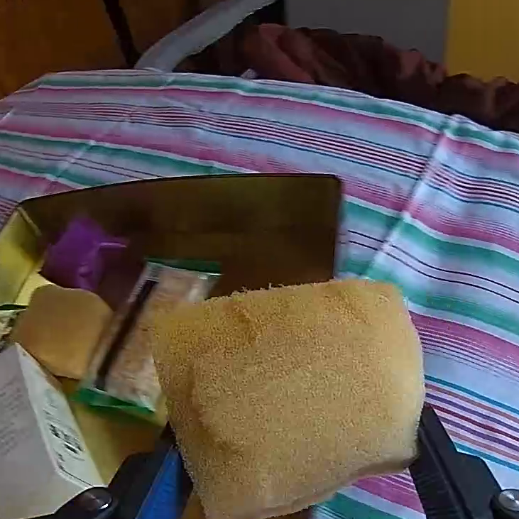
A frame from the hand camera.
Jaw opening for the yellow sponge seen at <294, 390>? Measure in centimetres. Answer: 6.8cm.
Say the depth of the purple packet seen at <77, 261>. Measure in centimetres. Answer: 28.4cm.
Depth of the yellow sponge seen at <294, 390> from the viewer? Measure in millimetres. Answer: 104mm.
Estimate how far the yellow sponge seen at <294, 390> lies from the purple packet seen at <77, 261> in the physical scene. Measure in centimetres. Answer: 24.6cm.
